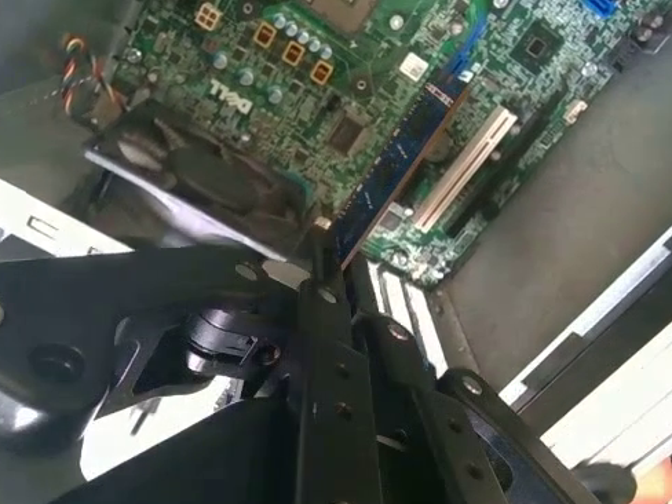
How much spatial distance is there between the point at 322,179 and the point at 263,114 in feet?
0.177

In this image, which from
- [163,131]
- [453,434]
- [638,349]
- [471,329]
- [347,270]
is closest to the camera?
[453,434]

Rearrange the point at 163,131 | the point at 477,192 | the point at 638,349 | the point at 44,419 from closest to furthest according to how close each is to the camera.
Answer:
the point at 44,419, the point at 638,349, the point at 163,131, the point at 477,192

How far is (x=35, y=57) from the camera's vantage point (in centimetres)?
21.7

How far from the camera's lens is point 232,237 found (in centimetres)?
20.9

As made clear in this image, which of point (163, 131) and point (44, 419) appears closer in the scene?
point (44, 419)

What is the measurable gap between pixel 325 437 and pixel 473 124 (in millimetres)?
293

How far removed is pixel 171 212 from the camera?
8.05 inches

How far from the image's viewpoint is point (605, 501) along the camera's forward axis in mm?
486

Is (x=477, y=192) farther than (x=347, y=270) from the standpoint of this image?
Yes

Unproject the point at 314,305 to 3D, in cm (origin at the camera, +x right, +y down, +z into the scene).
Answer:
(-0.5, 1.1, 11.6)

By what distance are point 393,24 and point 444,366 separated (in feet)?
0.630

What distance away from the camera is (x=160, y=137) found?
9.66 inches

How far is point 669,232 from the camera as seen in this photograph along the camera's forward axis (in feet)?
0.668

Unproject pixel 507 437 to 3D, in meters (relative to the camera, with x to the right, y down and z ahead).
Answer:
(0.032, 0.035, 0.103)

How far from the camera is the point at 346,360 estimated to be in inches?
3.73

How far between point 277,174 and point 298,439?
0.233 m

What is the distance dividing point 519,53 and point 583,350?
0.594ft

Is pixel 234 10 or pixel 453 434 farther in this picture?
pixel 234 10

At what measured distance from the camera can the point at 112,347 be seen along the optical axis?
0.076m

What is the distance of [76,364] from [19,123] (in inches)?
7.56

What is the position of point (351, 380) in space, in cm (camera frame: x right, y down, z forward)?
(0.3, 2.1, 9.0)

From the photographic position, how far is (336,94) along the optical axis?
31.8 centimetres
